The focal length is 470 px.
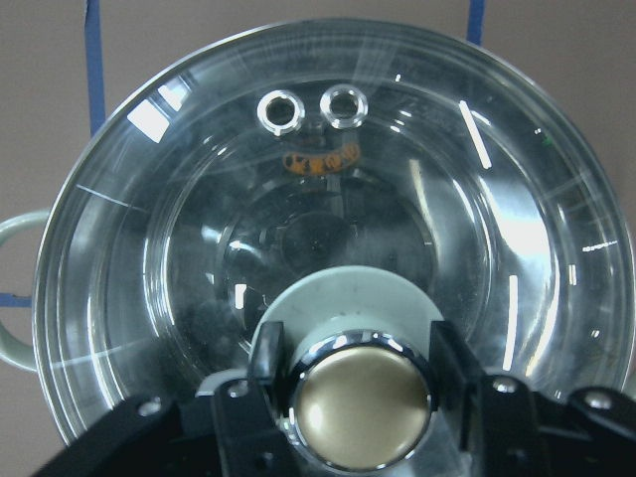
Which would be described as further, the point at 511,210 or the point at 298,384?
the point at 511,210

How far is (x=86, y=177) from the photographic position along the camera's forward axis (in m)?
0.175

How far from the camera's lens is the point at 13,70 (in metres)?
0.286

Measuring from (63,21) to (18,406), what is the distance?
261mm

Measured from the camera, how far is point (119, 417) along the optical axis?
0.326ft

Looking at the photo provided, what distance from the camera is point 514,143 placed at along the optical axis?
0.173m

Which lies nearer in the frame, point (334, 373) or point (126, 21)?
point (334, 373)

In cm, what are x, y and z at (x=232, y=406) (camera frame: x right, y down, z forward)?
(-2.1, 3.7, 10.2)

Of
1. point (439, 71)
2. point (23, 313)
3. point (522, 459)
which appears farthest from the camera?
point (23, 313)

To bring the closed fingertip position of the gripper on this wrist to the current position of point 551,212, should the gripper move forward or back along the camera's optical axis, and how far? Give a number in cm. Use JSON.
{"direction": "forward", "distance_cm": 2.4}

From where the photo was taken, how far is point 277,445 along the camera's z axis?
86mm

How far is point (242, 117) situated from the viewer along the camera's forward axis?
0.176 meters

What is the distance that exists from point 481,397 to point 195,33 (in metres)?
0.268

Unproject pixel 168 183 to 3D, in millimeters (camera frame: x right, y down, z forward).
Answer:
(-63, -21, 185)

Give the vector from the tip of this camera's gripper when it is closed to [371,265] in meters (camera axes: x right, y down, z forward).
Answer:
(0.014, -0.022, 0.107)

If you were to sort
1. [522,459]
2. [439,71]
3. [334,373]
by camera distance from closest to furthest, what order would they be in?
[522,459], [334,373], [439,71]

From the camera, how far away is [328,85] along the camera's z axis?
16.7 centimetres

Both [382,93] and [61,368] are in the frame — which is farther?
[61,368]

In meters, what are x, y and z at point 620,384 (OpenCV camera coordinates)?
(0.116, 0.058, 0.183)

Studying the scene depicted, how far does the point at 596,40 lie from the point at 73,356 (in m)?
0.349

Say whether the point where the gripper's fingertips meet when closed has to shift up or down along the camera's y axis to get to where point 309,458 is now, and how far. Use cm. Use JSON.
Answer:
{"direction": "down", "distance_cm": 2.4}

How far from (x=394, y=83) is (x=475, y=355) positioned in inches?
3.75

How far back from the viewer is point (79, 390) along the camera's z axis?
200mm

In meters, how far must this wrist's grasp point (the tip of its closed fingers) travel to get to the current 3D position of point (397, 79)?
0.095

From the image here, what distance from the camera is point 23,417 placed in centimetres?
32.7

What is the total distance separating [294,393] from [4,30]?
0.965 feet

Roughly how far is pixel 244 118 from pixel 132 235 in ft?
0.226
